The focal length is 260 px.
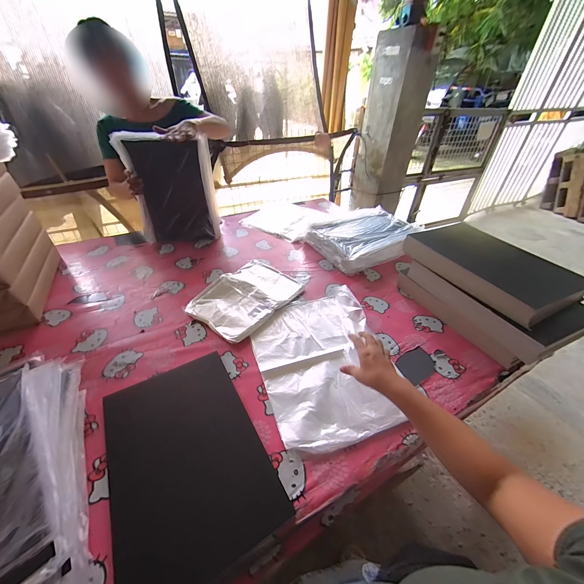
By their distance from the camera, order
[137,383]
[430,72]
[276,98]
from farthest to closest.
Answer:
[276,98] → [430,72] → [137,383]

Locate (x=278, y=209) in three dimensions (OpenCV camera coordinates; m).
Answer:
(-0.071, -0.434, 1.393)

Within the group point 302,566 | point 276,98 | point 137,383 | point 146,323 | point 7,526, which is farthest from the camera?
point 276,98

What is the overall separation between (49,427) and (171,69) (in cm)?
183.8

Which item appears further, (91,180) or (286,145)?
(286,145)

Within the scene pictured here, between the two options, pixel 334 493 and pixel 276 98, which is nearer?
pixel 334 493

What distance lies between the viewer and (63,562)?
0.34 m

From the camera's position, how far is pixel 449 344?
27.97 inches

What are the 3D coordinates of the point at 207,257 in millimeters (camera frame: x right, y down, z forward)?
(-336, -136, 1039)

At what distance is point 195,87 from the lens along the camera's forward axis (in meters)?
1.64

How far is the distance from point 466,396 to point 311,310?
0.44 metres

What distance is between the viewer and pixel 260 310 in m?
0.78

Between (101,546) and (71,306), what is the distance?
673mm

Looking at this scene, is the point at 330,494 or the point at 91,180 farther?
the point at 91,180

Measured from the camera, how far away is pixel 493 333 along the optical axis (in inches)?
25.27

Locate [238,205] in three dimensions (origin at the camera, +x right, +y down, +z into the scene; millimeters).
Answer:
(-403, -649, 1986)

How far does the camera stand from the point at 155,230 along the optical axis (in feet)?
3.53

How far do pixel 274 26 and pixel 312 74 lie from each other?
1.183 feet

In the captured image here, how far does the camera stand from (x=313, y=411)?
55.5cm

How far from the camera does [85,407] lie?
0.56 meters

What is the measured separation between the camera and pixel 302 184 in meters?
2.24

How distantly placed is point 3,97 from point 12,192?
3.028 ft

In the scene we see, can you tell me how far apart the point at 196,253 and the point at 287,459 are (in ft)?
2.72
